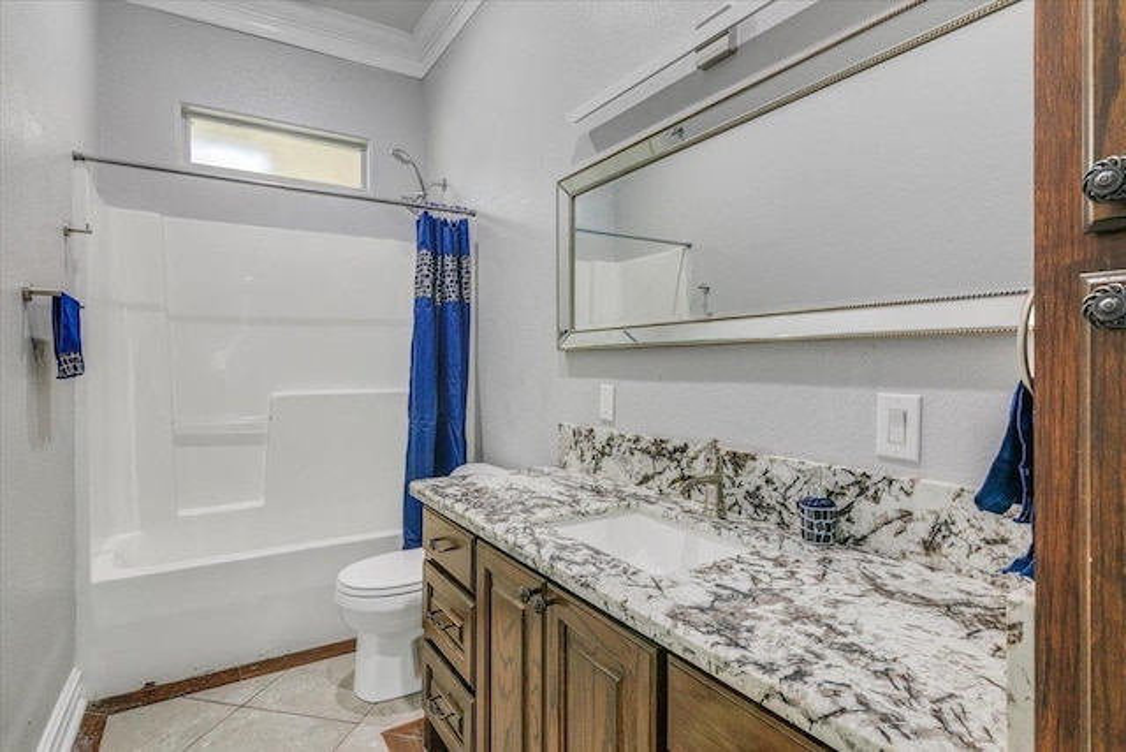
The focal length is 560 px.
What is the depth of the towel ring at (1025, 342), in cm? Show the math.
Endpoints: (1030, 290), (1029, 393)
True size ≈ 10.1 cm
Size in pixels = sqrt((1030 - 1029)^2 + (393 - 290)^2) = 103 px
Depth = focal length * true size / size in pixels = 560 * 10.1 / 103 = 54.9 cm
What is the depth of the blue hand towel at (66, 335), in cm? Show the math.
Endpoints: (65, 292), (69, 378)
True size ≈ 26.7 cm
Size in pixels = sqrt((69 - 65)^2 + (378 - 292)^2) = 86 px
Depth = focal length * true size / size in pixels = 560 * 26.7 / 86 = 173.9 cm
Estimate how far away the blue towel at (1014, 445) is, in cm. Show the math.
Endpoints: (1026, 387), (987, 513)
True size ≈ 18.5 cm
Size in pixels = sqrt((1026 - 987)^2 + (513 - 387)^2) = 132 px
Depth = focal length * true size / size in pixels = 560 * 18.5 / 132 = 78.5 cm
